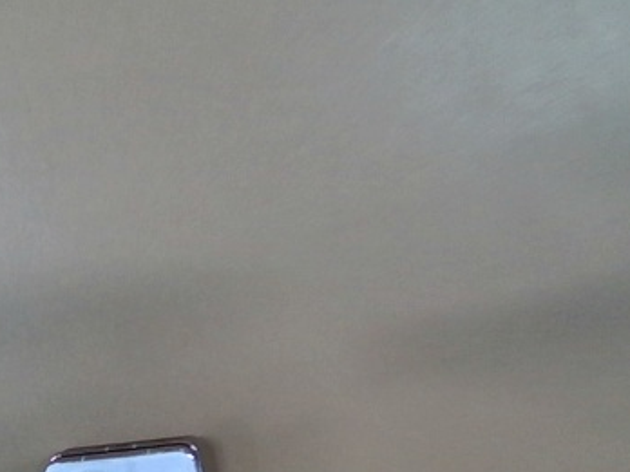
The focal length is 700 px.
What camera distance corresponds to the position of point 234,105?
316 millimetres

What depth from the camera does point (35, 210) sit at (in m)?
0.316

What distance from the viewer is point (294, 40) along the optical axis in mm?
315

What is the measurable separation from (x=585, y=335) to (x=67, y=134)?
254mm

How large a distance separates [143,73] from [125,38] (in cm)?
1.7

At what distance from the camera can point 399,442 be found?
330 millimetres

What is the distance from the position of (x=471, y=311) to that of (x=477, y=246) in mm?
30

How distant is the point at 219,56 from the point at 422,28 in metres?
0.089

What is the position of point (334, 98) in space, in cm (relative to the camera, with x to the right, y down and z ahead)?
(0.8, -6.0, 31.7)

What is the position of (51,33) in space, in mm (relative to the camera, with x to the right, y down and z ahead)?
(-118, -91, 311)

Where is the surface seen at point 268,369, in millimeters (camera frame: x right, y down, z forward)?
(-22, 63, 326)

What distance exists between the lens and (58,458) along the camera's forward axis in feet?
1.034

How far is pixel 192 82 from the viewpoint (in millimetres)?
315

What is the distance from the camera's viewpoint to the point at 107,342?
0.322 metres

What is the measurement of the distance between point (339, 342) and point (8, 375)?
0.523 ft

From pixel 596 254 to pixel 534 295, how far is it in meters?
0.033

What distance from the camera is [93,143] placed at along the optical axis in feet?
1.034

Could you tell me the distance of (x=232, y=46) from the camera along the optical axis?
0.314m
